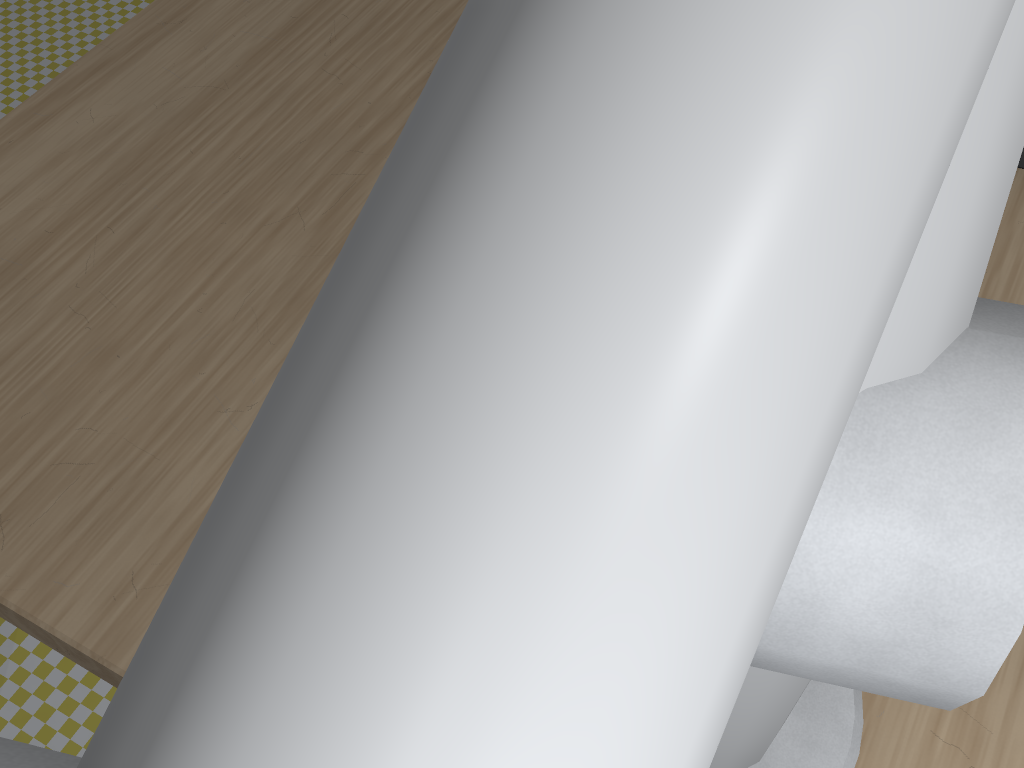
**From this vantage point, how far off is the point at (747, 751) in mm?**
About 342 millimetres

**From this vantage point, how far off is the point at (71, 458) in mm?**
About 471 millimetres

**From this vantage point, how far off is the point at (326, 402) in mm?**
About 130 millimetres

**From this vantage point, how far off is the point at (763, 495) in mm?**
About 130 millimetres

